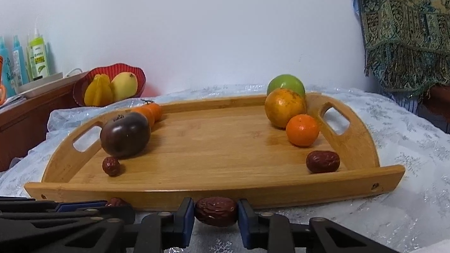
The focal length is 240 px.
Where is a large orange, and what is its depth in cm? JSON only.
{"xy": [283, 104], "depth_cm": 26.7}
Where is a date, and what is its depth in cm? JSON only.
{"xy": [318, 162], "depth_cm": 18.7}
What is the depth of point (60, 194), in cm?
19.2
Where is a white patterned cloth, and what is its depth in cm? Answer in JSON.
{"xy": [385, 216], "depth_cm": 14.4}
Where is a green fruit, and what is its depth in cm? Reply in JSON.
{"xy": [288, 81], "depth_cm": 31.3}
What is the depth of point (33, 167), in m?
0.308
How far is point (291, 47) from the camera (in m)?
0.650
